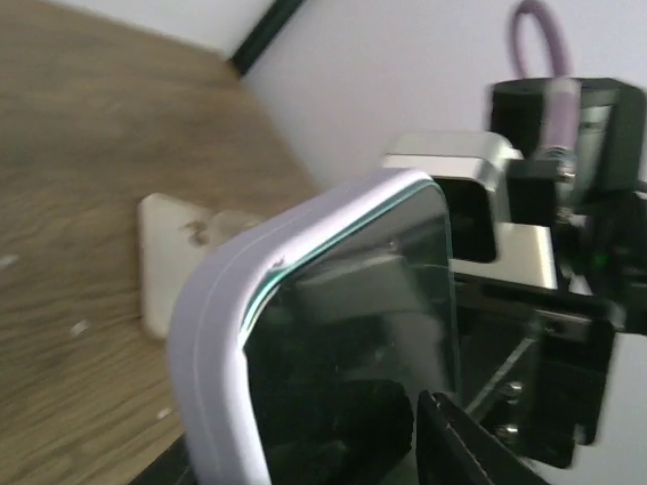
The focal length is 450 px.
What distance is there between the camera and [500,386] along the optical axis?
0.485 feet

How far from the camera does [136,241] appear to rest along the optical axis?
0.400 metres

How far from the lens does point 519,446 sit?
170 millimetres

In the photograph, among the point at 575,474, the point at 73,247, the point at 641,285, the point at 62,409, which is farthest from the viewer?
the point at 575,474

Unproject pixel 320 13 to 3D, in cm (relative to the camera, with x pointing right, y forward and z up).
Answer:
(-0.5, 75.2, 38.1)

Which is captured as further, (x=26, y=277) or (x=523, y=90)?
(x=26, y=277)

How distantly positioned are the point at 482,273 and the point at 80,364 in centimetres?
26.8

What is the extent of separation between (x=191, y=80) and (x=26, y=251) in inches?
15.93

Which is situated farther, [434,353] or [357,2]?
[357,2]

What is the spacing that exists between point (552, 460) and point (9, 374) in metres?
0.298

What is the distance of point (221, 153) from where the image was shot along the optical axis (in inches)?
23.17

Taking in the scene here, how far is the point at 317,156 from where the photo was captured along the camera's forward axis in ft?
2.584

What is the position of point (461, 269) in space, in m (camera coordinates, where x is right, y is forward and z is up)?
(0.058, 0.186, -0.012)

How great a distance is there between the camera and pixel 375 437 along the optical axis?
0.291ft

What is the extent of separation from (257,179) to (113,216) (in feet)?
0.783

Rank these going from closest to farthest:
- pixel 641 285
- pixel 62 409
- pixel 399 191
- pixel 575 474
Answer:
pixel 399 191 → pixel 641 285 → pixel 62 409 → pixel 575 474

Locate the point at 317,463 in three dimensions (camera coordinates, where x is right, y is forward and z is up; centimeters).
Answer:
(-0.1, 7.4, -3.7)

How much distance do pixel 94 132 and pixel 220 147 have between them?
0.573ft

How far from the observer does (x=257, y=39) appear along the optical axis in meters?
0.788

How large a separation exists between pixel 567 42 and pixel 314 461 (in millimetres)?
681

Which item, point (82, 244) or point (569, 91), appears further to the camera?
point (82, 244)

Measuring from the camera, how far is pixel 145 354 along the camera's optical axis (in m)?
0.339

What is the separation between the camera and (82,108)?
45.7 centimetres
